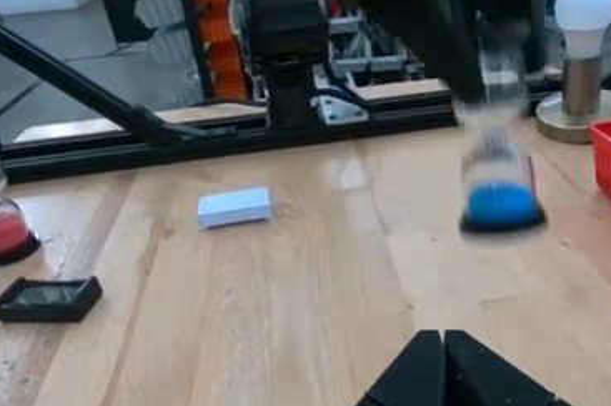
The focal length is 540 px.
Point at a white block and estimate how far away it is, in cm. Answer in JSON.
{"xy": [235, 207], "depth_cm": 46.8}
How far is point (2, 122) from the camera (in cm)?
303.2
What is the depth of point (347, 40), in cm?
206.3
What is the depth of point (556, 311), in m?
0.356
